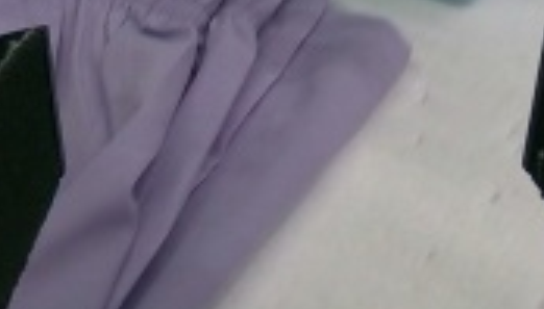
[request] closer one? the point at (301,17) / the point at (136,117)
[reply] point at (136,117)
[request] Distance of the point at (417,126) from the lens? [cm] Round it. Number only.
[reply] 21
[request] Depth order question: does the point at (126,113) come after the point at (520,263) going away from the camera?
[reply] Yes.
